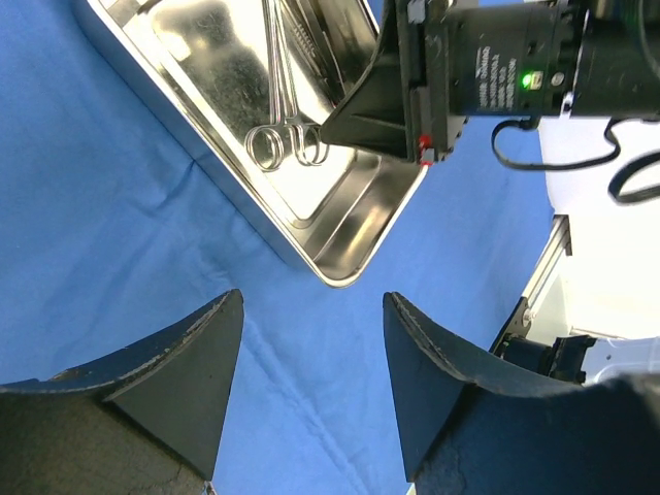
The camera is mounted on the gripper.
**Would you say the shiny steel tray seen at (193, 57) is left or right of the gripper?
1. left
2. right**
1.

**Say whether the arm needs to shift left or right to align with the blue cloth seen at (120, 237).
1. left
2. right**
1.

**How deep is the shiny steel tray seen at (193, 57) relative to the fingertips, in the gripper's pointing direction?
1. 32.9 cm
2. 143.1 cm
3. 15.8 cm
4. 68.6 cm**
3.

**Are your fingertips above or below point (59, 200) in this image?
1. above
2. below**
2.

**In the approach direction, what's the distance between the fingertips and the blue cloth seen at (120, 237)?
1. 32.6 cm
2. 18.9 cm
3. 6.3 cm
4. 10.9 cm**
3.

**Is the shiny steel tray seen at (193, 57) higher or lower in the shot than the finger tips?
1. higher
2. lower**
1.

